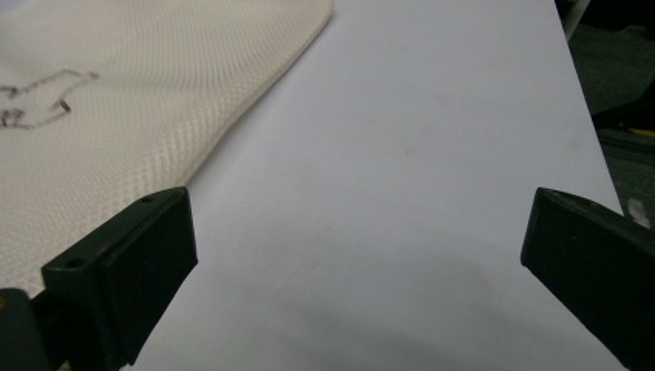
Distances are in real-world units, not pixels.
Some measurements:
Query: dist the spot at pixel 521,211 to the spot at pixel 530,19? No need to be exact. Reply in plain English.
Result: Approximately 20 centimetres.
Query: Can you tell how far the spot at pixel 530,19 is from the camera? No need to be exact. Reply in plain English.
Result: Approximately 27 centimetres.
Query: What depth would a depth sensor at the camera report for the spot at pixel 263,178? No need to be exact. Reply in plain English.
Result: Looks like 17 centimetres.
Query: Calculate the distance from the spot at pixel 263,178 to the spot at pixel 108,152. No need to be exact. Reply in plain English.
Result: It comes to 9 centimetres.
